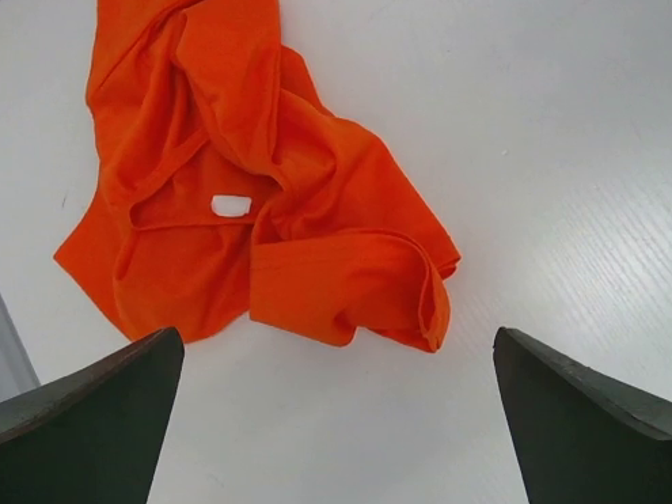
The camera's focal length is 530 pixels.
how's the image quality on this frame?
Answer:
Evenly lit, slightly soft
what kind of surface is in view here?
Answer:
Smooth, whitish-grey flat surface
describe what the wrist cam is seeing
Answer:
A crumpled piece of orange fabric with a small white tag lies on a pale surface, with two dark gripper fingers at the bottom corners.
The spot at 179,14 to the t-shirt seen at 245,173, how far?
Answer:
0.128 metres
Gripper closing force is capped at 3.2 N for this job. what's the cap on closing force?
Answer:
The closing force is capped at 3.2 N.
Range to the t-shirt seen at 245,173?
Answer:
0.393 metres
